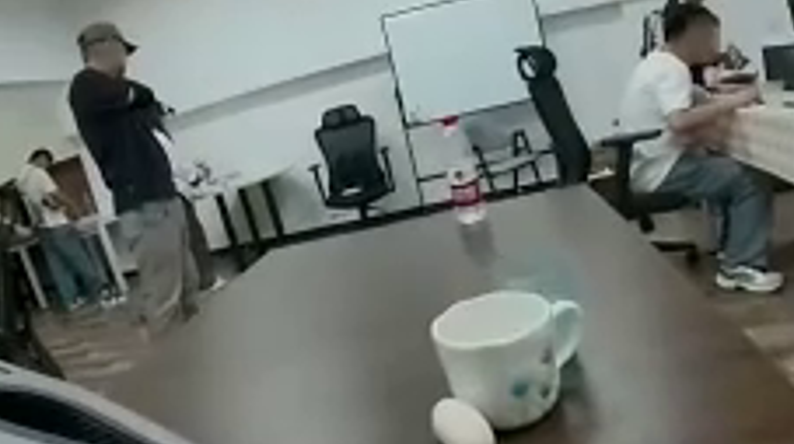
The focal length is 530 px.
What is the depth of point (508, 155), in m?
4.098
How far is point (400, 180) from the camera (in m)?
4.597
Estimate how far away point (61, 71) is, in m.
4.729
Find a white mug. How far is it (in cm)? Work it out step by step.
Pixel: (501, 344)
Edge pixels: (438, 349), (563, 369)
Span in the image = sqrt((563 - 438)**2 + (369 - 349)**2) = 127 px
Physical span ~ 9.9 cm
Depth = focal length * physical span / span in the image = 530 * 9.9 / 127 = 41.3 cm
